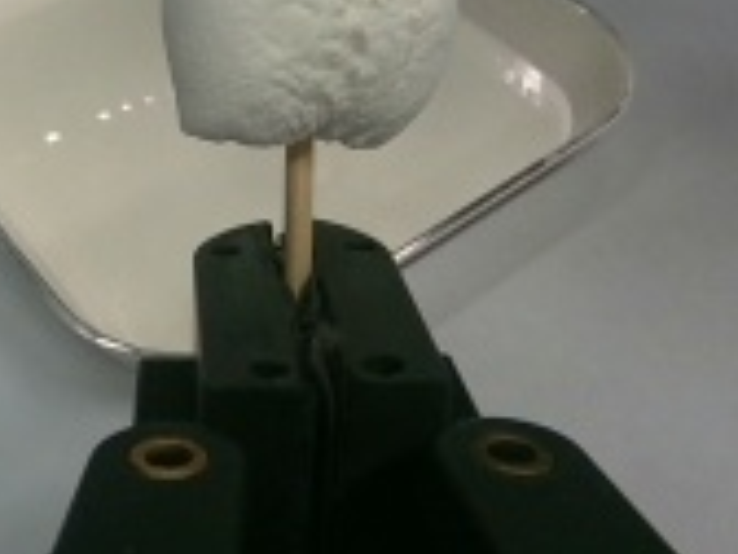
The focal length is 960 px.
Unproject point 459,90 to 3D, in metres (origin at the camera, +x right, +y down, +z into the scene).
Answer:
(0.021, -0.047, 0.248)

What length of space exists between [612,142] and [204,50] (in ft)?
0.537

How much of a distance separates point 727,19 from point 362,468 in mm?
238

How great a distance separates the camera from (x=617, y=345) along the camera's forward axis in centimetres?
21.0

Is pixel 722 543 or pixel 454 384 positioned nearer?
pixel 454 384

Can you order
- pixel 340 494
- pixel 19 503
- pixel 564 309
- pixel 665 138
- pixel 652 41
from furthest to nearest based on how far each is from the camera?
pixel 652 41
pixel 665 138
pixel 564 309
pixel 19 503
pixel 340 494

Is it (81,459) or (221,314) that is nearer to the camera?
(221,314)

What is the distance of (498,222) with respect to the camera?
226 millimetres

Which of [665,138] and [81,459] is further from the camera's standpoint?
[665,138]

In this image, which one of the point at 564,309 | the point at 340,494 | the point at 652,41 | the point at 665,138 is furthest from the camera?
the point at 652,41

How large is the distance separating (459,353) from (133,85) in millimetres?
106

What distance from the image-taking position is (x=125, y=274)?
0.201 m

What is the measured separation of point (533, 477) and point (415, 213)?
0.496 ft

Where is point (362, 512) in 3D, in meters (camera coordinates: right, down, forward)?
(-0.001, 0.020, 0.081)

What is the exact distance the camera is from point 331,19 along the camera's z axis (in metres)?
0.100

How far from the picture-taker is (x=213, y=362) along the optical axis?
3.20 inches

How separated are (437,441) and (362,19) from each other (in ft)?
0.154

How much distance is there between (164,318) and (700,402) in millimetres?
109

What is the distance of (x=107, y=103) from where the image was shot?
0.230 metres

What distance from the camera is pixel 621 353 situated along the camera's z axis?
208 mm

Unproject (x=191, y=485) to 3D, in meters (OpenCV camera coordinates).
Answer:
(-0.013, 0.015, 0.069)

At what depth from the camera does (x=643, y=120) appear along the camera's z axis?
252mm

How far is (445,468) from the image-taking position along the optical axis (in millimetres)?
74
